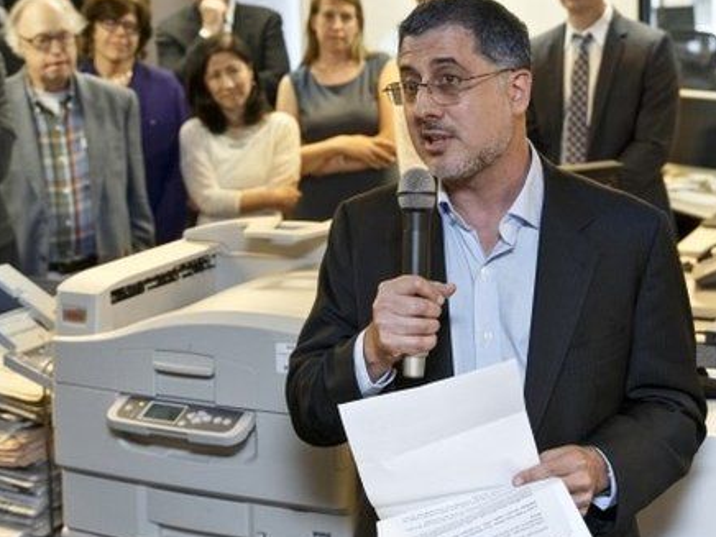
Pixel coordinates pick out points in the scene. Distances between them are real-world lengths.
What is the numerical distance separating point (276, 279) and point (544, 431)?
1.15 metres

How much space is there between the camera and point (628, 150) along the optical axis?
4480 millimetres

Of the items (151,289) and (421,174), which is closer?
(421,174)

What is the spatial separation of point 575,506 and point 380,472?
0.75 feet

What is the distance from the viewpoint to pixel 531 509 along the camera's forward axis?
5.68 ft

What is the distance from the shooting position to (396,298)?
1.69m

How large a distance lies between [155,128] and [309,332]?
273 cm

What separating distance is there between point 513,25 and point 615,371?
0.44 metres

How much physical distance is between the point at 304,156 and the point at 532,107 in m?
0.71

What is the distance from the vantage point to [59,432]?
2.75 m

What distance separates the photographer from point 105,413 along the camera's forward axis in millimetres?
2674

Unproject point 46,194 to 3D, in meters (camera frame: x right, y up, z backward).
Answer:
(-0.81, 0.19, -3.93)

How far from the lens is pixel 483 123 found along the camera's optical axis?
5.94 feet

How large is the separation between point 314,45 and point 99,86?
995 mm

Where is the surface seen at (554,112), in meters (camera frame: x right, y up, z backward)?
(0.59, 0.47, -4.61)

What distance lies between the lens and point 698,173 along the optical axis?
6.03m

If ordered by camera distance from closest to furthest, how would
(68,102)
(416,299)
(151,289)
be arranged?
(416,299) < (151,289) < (68,102)

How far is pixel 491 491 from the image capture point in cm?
177

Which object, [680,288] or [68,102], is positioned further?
[68,102]

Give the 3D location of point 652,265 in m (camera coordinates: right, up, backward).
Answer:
(0.36, 0.00, -1.89)

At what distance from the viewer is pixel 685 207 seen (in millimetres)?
5602

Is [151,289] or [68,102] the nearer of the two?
[151,289]

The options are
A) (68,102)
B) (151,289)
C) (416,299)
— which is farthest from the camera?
(68,102)
